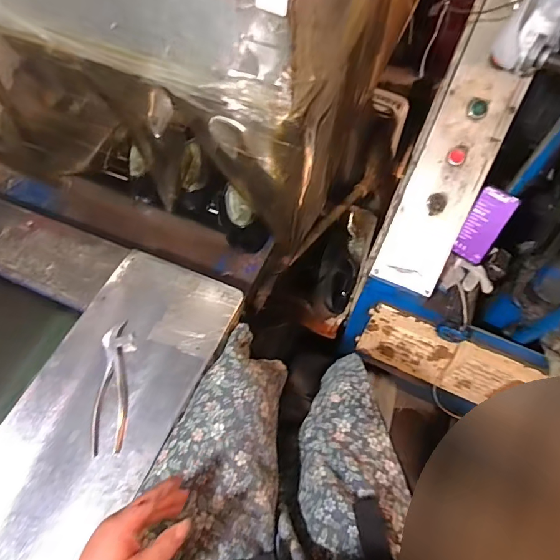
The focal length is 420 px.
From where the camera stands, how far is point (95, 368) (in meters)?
0.625

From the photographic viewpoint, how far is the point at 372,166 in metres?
1.342

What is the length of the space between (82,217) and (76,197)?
4.5 cm

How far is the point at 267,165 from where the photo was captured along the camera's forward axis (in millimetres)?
618

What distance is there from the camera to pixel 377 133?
1.494m

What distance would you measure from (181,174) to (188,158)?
33 millimetres

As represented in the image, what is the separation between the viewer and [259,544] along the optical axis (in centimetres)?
51.5

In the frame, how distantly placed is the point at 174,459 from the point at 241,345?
0.193 meters

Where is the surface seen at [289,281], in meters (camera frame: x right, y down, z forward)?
(0.026, 0.004, 1.131)

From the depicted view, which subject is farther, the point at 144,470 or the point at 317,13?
the point at 144,470

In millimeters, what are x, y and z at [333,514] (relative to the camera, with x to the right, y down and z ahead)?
(68, 296, 530)

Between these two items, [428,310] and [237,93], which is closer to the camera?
[237,93]

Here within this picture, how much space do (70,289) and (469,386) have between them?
91.9cm

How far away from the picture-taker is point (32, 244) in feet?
2.477

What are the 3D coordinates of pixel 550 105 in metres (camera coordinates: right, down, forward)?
(0.564, -0.363, 0.873)

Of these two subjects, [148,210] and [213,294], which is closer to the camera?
[213,294]

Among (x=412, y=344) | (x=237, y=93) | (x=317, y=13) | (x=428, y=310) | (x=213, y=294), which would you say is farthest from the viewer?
(x=412, y=344)

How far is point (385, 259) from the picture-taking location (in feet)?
2.789

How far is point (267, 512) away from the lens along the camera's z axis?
0.534m

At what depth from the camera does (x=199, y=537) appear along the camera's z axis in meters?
0.486

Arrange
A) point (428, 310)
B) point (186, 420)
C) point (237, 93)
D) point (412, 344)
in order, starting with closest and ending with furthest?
point (237, 93), point (186, 420), point (428, 310), point (412, 344)

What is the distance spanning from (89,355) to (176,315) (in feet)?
0.460

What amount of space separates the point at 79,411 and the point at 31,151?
0.564 m
